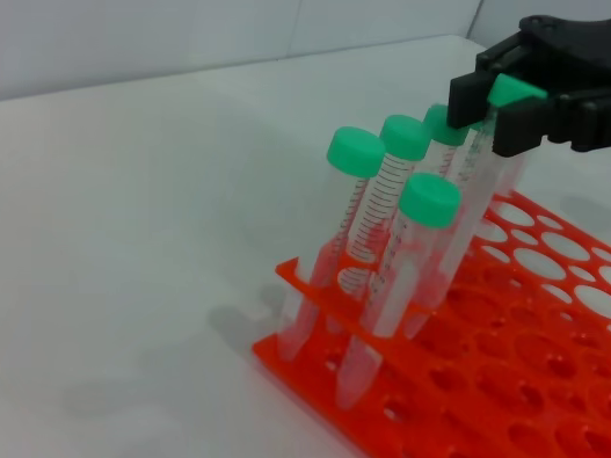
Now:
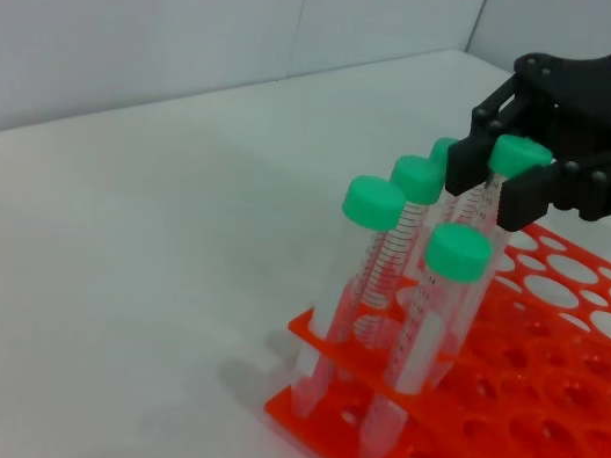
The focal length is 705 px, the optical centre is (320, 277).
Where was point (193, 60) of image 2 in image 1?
[196, 31]
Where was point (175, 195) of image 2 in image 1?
[173, 157]
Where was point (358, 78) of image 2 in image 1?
[360, 59]
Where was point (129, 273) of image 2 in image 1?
[125, 225]
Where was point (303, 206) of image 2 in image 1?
[297, 175]
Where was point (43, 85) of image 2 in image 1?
[49, 46]
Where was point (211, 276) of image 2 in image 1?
[205, 233]
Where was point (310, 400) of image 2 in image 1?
[292, 346]
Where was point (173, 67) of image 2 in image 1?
[176, 37]
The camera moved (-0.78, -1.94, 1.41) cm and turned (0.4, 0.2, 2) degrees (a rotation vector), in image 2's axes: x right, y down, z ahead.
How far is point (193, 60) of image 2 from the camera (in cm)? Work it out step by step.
Same point in image 1: (196, 31)
Lens distortion: small
With the camera's turn undone = (196, 31) rotated by (-0.4, -0.2, -2) degrees = (185, 41)
Shift in y = 41 - 60 = -19 px
Pixels from centre = 41 - 277 = -236 px
Depth = (focal length × move down - pixels from centre × move ahead) / shift = (705 × (-1.94) - (-236) × 1.41) / (-19) = (-1367.7 - (-332.76)) / (-19) = -1034.94 / (-19) = 54.5 cm
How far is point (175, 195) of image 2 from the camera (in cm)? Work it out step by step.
Same point in image 1: (173, 157)
Lens distortion: small
With the camera's turn undone = (173, 157) rotated by (-0.4, -0.2, -2) degrees = (167, 167)
Shift in y = 167 - 195 = -28 px
Pixels from centre = 167 - 277 = -110 px
Depth = (focal length × move down - pixels from centre × move ahead) / shift = (705 × (-1.94) - (-110) × 1.41) / (-28) = (-1367.7 - (-155.1)) / (-28) = -1212.6 / (-28) = 43.3 cm
